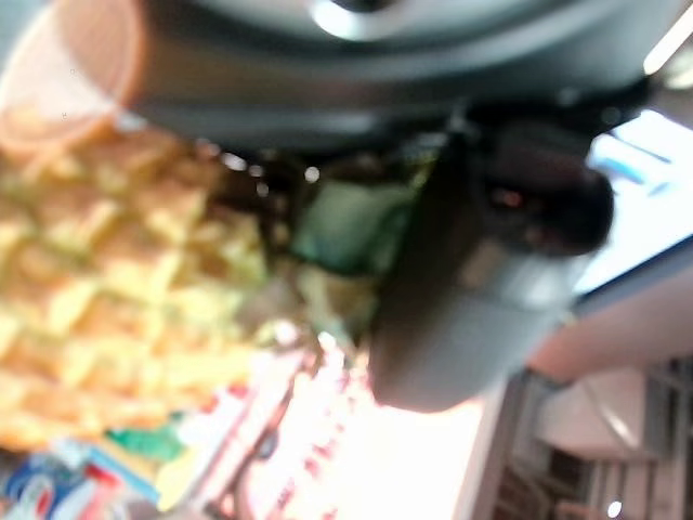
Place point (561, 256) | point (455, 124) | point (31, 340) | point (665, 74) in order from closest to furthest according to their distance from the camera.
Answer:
point (561, 256)
point (455, 124)
point (31, 340)
point (665, 74)

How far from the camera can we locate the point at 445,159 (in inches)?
2.45

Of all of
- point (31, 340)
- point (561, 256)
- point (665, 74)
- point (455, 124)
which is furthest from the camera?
point (665, 74)

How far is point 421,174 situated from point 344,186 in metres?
0.018

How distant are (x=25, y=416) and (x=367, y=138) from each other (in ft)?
0.434

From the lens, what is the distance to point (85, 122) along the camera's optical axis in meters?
0.081

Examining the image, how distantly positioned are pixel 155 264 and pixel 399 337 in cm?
6.7

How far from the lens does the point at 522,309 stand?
0.055m

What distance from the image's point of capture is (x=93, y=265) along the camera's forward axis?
0.081 metres

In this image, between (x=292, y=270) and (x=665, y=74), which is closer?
(x=292, y=270)

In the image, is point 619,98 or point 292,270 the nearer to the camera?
point 619,98

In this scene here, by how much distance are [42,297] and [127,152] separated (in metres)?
0.041

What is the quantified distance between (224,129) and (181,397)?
0.085m

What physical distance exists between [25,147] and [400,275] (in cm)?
9.3

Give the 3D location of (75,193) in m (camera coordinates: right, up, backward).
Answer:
(-0.069, 0.019, -0.080)

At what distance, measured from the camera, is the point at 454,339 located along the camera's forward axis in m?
0.065

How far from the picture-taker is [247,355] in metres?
0.096

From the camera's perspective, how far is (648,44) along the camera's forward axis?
5.2 cm

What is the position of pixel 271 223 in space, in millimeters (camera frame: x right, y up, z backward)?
(-25, 14, -91)

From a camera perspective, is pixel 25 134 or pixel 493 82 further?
pixel 25 134

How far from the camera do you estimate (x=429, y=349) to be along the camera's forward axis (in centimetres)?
6.9

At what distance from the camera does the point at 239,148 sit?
70mm

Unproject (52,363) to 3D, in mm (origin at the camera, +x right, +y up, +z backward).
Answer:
(-87, -25, -92)
